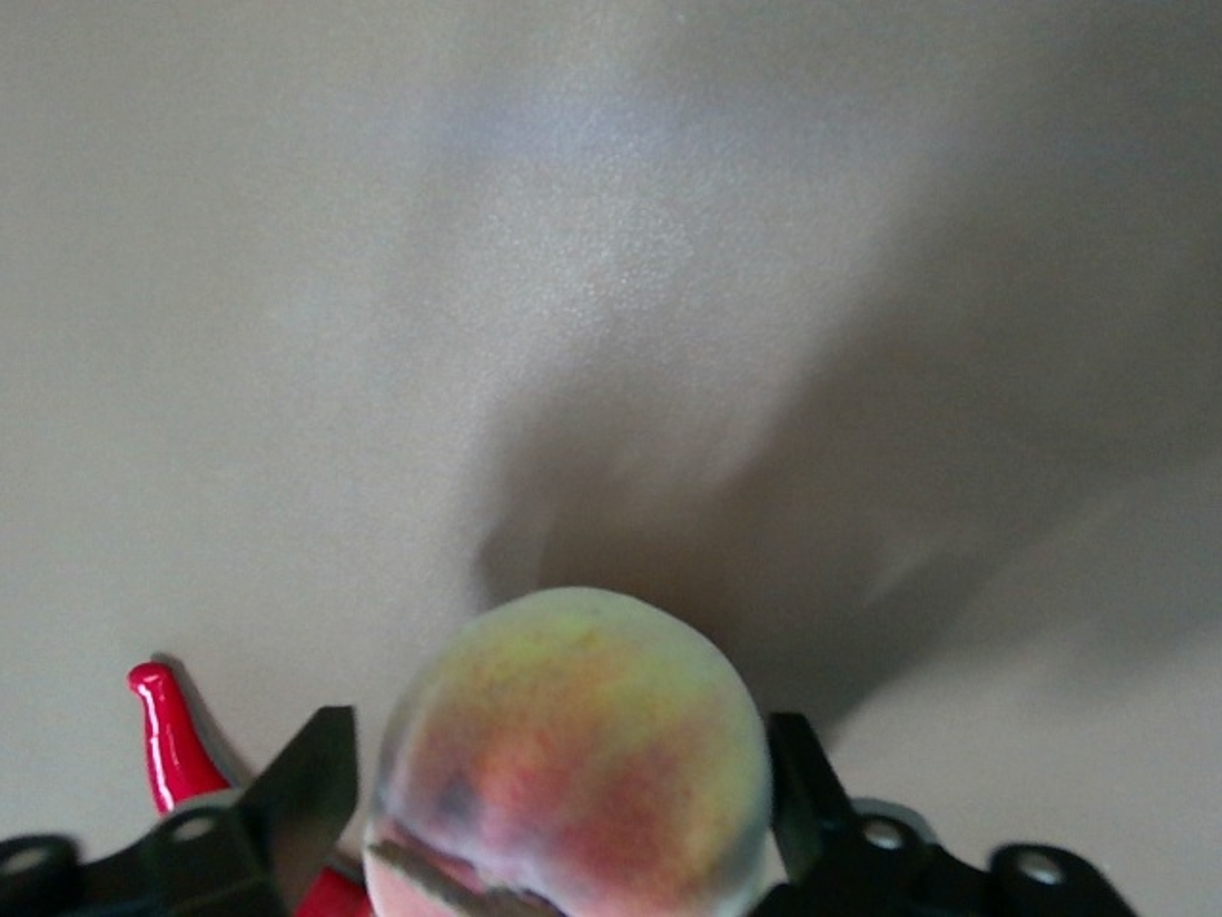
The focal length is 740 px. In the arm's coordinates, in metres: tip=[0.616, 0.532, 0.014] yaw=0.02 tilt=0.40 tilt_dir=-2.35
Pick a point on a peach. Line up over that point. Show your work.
Peach: pixel (575, 759)
Spot straight below the gripper: (592, 679)
Error right in the picture ≈ 0.015 m (as if seen from straight overhead; perspective puts the point's pixel left of the landing spot)
Error up in the picture ≈ 0.030 m (as if seen from straight overhead; perspective puts the point's pixel below the landing spot)
Picture right, in the arm's axes = (cos(yaw), sin(yaw)) = (cos(0.02), sin(0.02)) = (1.000, 0.020)
Picture up, in the arm's axes = (-sin(yaw), cos(yaw)) = (-0.020, 1.000)
Move = error right × picture right + error up × picture up = 0.015 × (1.000, 0.020) + 0.030 × (-0.020, 1.000) = (0.014, 0.030) m
New position = tip + move = (0.616, 0.532) + (0.014, 0.030) = (0.630, 0.562) m
Distance to move = √(0.014² + 0.030²) = 0.033 m
Lined up already (within 0.02 m)? 0.033 ≥ 0.02, so no
